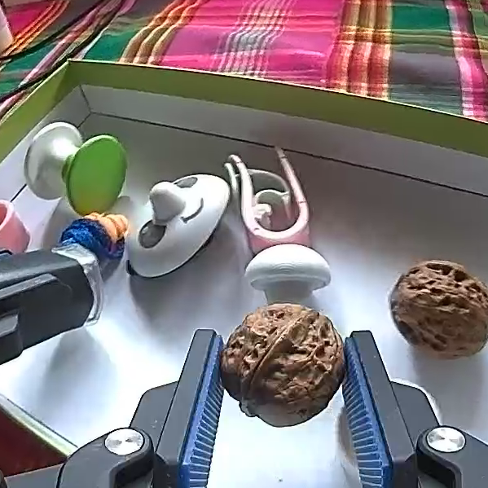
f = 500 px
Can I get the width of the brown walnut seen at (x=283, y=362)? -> 1.1 inches
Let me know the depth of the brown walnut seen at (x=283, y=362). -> 4.2 inches
